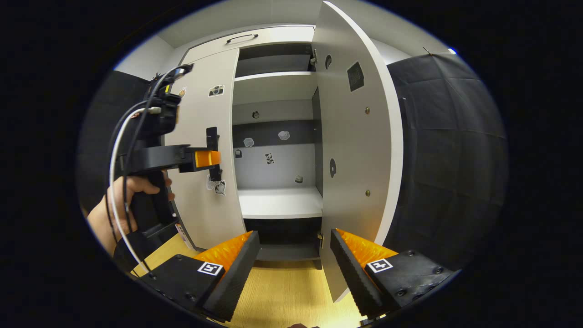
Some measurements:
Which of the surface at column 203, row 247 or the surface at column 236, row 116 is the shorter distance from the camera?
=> The surface at column 203, row 247.
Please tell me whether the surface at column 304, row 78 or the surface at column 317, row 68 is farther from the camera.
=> The surface at column 304, row 78.
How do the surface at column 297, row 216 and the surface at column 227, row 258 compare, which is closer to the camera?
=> The surface at column 227, row 258.
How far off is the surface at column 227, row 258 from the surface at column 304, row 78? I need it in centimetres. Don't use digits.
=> Fifty centimetres.
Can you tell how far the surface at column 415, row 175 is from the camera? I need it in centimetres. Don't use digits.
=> Sixty-eight centimetres.
